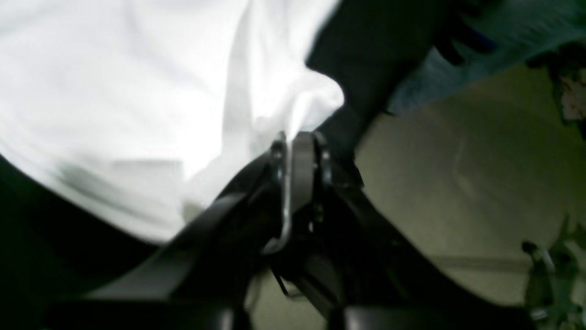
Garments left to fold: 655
dist the point at [87, 119] to the point at [216, 34], in meters? No need to be exact. Format: JSON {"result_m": 0.11}
How far is the point at [100, 221] located from the t-shirt at pixel [137, 91], in meters? No need to be exact. Format: JSON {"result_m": 0.10}
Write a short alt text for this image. A black gripper at the edge of a white cloth, seen up close.
How far off is the t-shirt at pixel [137, 91] from whoever took this picture, in meters? No need to be exact. Format: JSON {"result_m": 0.19}
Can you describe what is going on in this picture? A dark gripper reaches in from the bottom and meets a bright piece of white fabric. Behind it are dark areas, a dull brownish-green surface and something faded blue near the top right. The view is blurry in places.
Please tell me the depth of the point at [148, 41] as seen from the camera. Measure in meters. No need to be exact. Format: JSON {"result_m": 0.19}
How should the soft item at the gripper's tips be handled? Grip it firmly by a fold and move it slowly so that it doesn't slip or snag.
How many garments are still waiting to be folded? 655 garments
